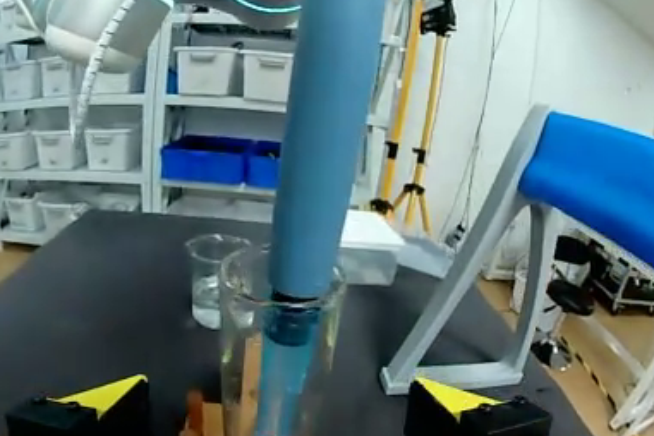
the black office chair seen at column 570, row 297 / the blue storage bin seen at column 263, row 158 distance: 1.719 metres
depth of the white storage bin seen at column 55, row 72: 1.514 metres
